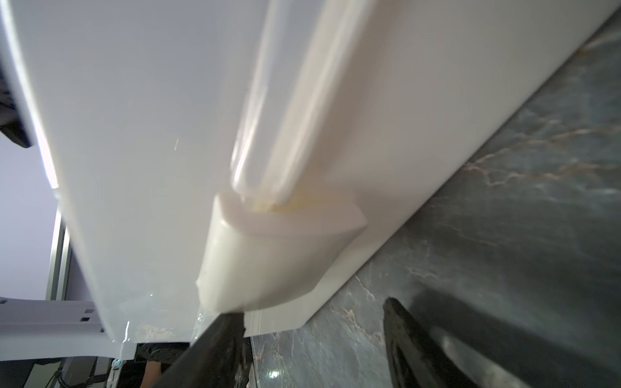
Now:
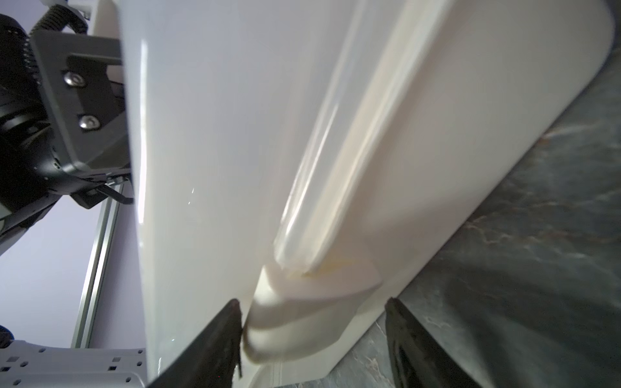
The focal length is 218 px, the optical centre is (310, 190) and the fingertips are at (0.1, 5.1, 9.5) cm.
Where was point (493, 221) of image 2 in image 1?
[501, 160]
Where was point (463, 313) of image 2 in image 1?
[452, 263]
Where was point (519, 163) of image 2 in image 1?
[544, 86]
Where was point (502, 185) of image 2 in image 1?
[518, 116]
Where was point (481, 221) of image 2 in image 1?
[485, 161]
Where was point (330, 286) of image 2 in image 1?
[305, 225]
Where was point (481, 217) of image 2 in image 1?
[486, 156]
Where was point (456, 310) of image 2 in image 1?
[444, 260]
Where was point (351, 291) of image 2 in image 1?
[332, 231]
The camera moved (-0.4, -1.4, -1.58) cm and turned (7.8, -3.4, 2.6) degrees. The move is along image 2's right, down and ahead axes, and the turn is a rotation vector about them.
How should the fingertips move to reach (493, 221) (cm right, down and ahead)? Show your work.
Same point in image 1: (501, 160)
Lens distortion: small
With the camera's turn undone = (501, 160) rotated by (-7.8, 3.4, -2.6) degrees = (522, 180)
Disparity in y = 180 − 221 = -41 px
Pixels from centre = 180 − 190 = -10 px
Depth = (focal length × move down − pixels from centre × move ahead) ÷ disparity = (218 × (-1.4) − (-10) × (-1.58)) ÷ (-41) = (-305.2 − 15.8) ÷ (-41) = -321 ÷ (-41) = 7.8 cm
Right of the camera = (x − centre x) × depth ÷ focal length = (493 − 310) × 7.8 ÷ 218 = 6.5 cm
Down from the camera = (y − centre y) × depth ÷ focal length = (221 − 190) × 7.8 ÷ 218 = 1.1 cm
From the fingertips = (right, down, depth) − fingertips = (6.5, 1.1, 7.8) − (0.1, 5.1, 9.5) = (6.4, -4.0, -1.7) cm
Between the fingers? no
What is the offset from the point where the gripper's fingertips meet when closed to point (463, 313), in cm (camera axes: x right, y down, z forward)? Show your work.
Same point in image 1: (452, 263)
Lens distortion: small
With the camera's turn undone = (452, 263) rotated by (-7.8, 3.4, -2.6) degrees = (484, 294)
Disparity in x = 484 − 463 = 21 px
Pixels from centre = 484 − 310 = 174 px
Depth = (focal length × move right − pixels from centre × move ahead) ÷ disparity = (218 × (-0.4) − 174 × (-1.58)) ÷ 21 = (-87.2 − (-274.92)) ÷ 21 = 187.72 ÷ 21 = 8.9 cm
Right of the camera ≈ 6.3 cm
Down from the camera ≈ 4.8 cm
From the fingertips = (right, down, depth) − fingertips = (6.3, 4.8, 8.9) − (0.1, 5.1, 9.5) = (6.2, -0.3, -0.6) cm
Between the fingers? no
